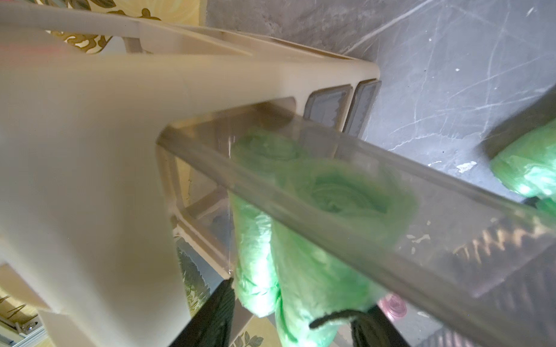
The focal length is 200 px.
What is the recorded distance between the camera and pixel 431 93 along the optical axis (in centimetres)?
19.2

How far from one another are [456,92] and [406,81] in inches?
1.69

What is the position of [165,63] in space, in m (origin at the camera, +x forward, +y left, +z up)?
(0.054, 0.029, 0.026)

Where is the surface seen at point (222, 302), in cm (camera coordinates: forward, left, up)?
(8.3, 2.2, -4.9)

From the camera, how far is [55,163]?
0.130ft

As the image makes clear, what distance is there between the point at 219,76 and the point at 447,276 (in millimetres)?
80

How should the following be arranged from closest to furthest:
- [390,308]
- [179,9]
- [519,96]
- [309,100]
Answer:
1. [309,100]
2. [519,96]
3. [390,308]
4. [179,9]

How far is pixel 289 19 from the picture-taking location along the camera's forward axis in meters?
0.250

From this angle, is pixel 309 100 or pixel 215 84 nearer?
pixel 215 84

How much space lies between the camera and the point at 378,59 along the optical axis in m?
0.209

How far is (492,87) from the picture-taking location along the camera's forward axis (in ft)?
0.544

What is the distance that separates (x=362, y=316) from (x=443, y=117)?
0.204 m

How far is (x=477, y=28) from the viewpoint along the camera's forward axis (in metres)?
0.160

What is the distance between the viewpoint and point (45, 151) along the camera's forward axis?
3.8 centimetres

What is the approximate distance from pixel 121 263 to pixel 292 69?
89 mm

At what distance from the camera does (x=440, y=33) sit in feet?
0.570

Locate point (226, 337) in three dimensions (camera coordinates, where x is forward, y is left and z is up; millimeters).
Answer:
(87, 22, -66)

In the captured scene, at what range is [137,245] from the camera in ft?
0.191

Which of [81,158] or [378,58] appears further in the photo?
[378,58]

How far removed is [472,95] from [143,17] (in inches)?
16.44

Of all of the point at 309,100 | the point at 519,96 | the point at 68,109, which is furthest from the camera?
the point at 519,96

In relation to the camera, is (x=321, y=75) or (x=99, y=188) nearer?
(x=99, y=188)
